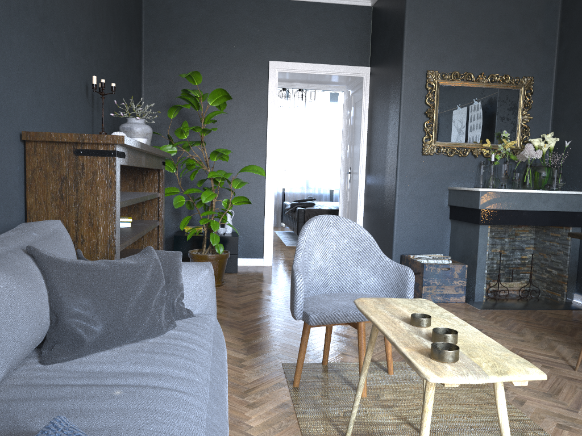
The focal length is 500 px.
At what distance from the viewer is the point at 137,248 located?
4207 millimetres

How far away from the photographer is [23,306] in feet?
4.60

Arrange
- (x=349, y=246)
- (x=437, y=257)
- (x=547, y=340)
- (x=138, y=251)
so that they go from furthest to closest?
(x=437, y=257) → (x=138, y=251) → (x=547, y=340) → (x=349, y=246)

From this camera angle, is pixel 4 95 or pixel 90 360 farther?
pixel 4 95

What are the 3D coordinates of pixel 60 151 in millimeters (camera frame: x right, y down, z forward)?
(-1074, -349, 2350)

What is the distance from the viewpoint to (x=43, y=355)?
1.51 m

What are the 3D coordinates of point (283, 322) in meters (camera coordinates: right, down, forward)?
(-0.05, 0.67, 3.49)

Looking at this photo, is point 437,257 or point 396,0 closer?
point 437,257

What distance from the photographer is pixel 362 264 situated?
2.66 meters

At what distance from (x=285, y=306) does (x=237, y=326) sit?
634 mm

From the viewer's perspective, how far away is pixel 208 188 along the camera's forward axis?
471 centimetres

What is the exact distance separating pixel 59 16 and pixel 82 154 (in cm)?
100

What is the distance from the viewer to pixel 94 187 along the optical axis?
2382mm

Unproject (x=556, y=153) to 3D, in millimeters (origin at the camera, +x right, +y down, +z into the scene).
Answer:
(2365, -647, 4496)

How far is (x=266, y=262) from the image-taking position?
18.8ft

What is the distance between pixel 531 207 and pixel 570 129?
0.93 m

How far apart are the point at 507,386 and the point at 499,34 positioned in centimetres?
346

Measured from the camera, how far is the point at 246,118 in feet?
18.3

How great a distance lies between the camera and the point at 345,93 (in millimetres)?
6626

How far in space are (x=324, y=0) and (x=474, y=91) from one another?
6.62 ft

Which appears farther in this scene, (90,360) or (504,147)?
(504,147)

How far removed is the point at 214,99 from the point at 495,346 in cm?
354

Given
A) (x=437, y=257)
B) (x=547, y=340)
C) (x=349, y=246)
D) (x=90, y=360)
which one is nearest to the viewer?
(x=90, y=360)
